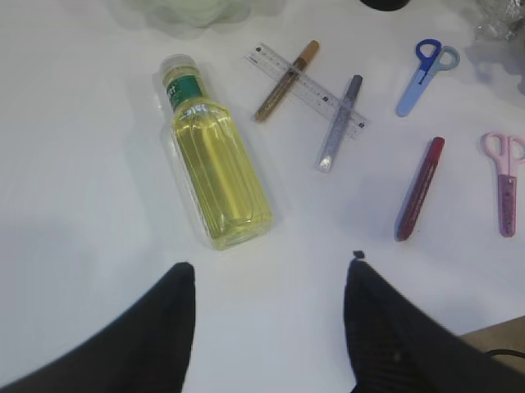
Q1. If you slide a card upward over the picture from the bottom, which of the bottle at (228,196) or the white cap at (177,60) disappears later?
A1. The white cap

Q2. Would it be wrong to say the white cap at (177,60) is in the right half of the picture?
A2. Yes

